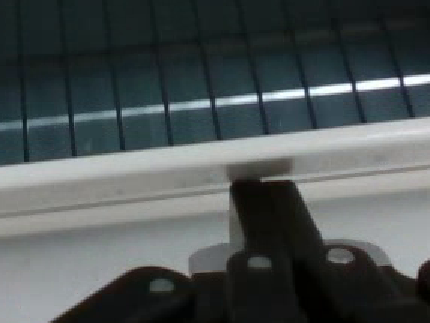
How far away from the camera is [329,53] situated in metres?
0.483

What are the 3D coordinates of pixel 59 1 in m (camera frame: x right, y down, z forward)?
(-0.086, -0.089, 0.499)

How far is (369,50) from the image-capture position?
1.587 feet

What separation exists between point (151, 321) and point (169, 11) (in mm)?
378

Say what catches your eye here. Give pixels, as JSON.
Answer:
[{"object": "wire rack", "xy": [173, 67]}]

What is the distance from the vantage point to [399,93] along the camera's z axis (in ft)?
1.542

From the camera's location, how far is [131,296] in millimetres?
139

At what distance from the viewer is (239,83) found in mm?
473

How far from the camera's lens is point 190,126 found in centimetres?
46.0

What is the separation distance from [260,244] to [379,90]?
12.90 inches

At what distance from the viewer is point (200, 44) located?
0.485m

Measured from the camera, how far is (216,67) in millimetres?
478

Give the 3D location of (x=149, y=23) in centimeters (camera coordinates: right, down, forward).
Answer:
(-3.5, -7.6, 49.2)

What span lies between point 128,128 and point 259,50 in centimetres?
8.3
